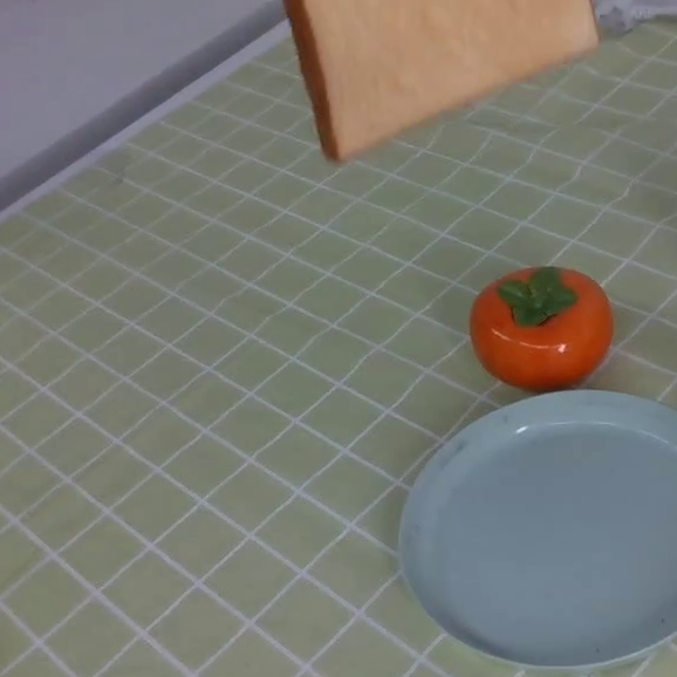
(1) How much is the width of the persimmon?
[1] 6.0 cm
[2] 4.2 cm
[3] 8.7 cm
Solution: 3
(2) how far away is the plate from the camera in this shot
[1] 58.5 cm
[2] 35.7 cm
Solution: 1
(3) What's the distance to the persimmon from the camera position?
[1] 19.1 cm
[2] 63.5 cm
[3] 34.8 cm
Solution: 2
